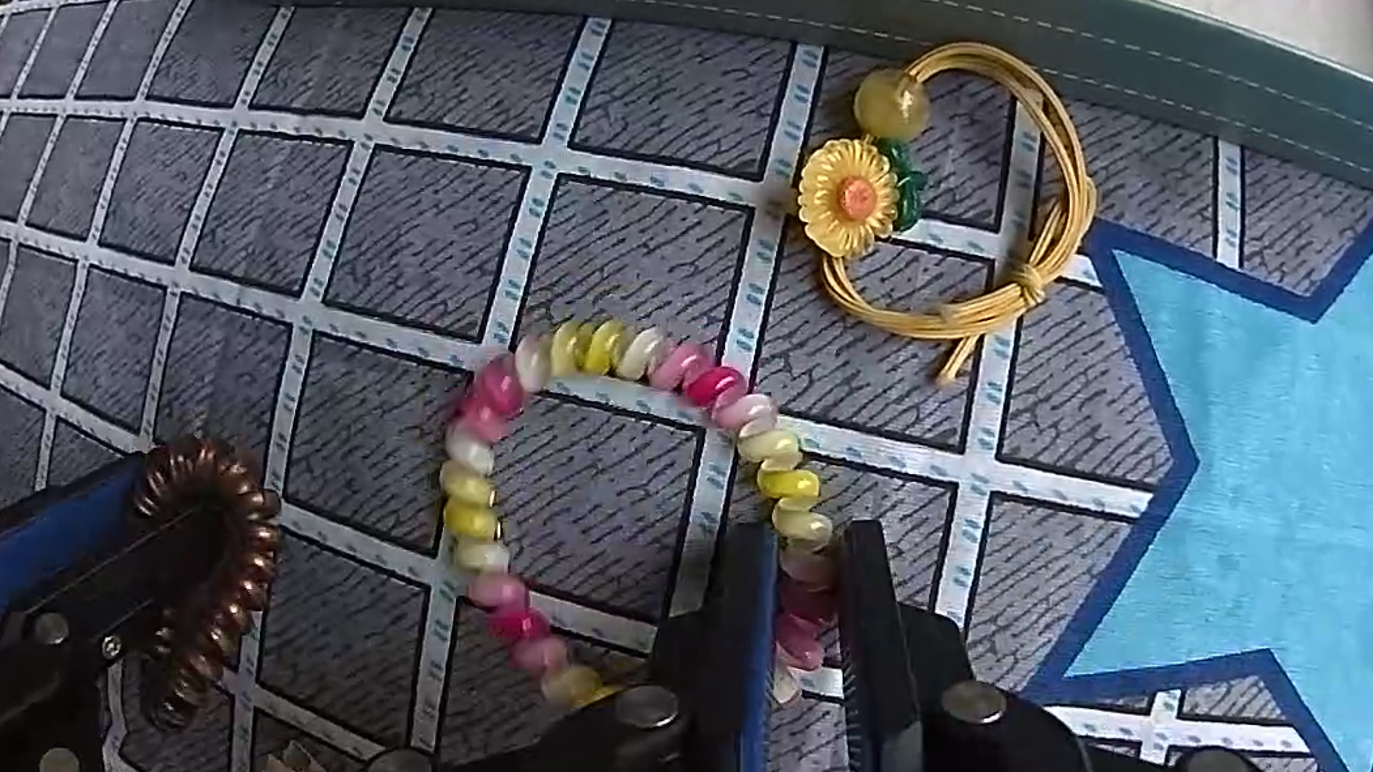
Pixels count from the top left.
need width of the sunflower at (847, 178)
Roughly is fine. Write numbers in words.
eighteen millimetres

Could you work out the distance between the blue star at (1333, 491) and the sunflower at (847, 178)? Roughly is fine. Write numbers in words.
one hundred fourteen millimetres

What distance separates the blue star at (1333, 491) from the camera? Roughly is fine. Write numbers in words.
one hundred thirty-three millimetres

